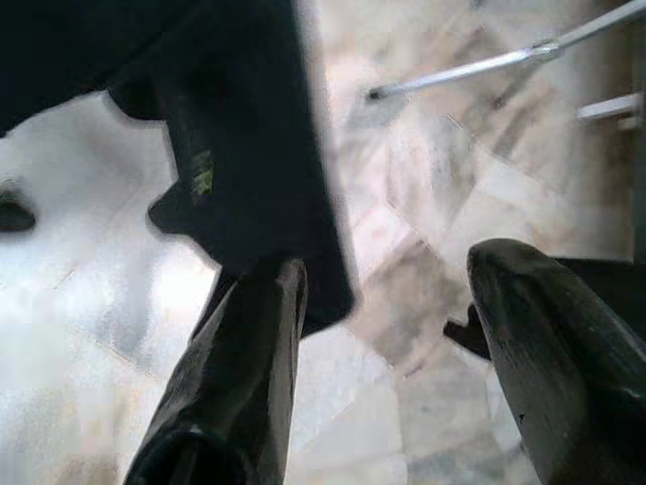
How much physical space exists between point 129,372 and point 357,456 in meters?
0.566

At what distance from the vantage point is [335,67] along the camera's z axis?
0.905 meters

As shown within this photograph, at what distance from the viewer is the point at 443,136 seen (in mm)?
1044

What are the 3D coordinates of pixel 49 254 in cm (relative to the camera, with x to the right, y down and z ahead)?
(-46.0, 2.7, 68.4)

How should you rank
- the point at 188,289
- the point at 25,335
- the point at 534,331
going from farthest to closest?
the point at 188,289
the point at 25,335
the point at 534,331

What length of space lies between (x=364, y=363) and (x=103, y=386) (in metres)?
0.553

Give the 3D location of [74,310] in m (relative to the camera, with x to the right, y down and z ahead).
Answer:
(-0.431, 0.126, 0.704)

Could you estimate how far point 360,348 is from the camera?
3.158ft

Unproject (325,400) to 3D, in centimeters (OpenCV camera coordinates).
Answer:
(0.8, 37.4, 93.3)

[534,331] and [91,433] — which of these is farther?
[91,433]

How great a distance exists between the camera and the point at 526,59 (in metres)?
0.772

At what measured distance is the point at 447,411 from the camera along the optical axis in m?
1.083

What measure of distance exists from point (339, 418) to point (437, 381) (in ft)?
0.954

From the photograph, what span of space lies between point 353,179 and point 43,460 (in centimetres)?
79.3

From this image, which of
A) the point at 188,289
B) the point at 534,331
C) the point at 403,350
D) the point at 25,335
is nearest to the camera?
the point at 534,331

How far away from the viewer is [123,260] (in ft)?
2.418

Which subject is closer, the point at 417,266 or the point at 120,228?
the point at 120,228

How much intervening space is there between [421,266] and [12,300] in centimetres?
84.2

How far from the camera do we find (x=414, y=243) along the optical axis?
101.5 centimetres

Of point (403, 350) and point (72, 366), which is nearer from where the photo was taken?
point (72, 366)

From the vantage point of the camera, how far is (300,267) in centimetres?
9.2

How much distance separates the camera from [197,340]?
0.066 metres

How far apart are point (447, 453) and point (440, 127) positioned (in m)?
0.864
